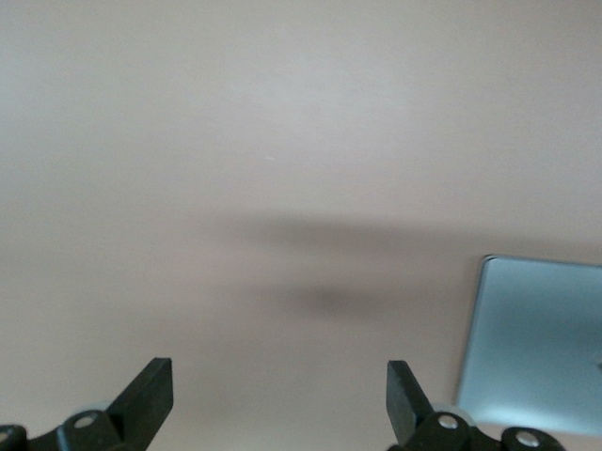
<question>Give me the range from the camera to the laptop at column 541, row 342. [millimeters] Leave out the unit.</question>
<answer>421</answer>
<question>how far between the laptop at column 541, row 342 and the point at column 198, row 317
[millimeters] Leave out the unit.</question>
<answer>408</answer>
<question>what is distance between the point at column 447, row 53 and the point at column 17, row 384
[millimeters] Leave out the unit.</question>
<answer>662</answer>
